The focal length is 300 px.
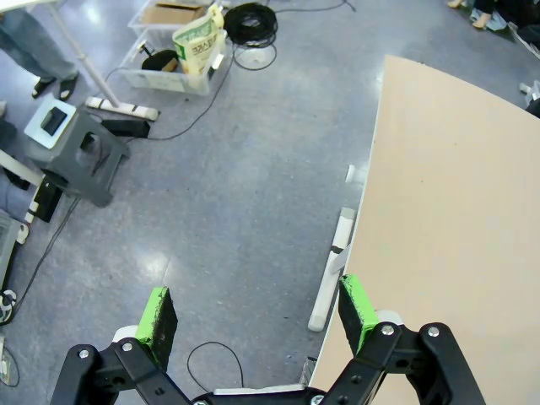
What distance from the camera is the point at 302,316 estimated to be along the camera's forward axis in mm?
1250

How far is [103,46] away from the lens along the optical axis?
1.819m

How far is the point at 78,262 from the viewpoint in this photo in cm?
139.3

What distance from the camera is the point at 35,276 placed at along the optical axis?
4.562 feet

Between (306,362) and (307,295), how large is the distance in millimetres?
290

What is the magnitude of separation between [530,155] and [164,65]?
5.867ft

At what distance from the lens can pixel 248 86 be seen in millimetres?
1578

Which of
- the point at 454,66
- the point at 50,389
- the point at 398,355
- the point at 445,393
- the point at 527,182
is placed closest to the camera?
the point at 445,393

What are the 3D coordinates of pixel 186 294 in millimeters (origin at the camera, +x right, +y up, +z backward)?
(-408, -345, -1309)

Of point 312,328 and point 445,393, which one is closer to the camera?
point 445,393

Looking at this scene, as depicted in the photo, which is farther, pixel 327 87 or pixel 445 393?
pixel 327 87

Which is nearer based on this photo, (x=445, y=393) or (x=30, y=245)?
(x=445, y=393)

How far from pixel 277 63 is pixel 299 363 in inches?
61.69

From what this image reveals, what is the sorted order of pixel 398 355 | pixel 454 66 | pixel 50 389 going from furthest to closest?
1. pixel 454 66
2. pixel 50 389
3. pixel 398 355

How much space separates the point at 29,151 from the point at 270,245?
4.144 feet

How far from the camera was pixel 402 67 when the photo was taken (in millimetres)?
440

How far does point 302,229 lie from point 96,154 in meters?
1.222

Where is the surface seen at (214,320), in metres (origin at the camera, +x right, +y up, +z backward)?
(-0.270, -0.449, -1.268)

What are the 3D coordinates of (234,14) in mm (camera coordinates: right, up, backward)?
(-276, 1361, -1719)

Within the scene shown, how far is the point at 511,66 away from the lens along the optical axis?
1529mm

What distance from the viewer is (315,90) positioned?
1.536 metres

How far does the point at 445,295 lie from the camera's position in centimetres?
33.7

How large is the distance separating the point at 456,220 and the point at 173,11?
81.87 inches
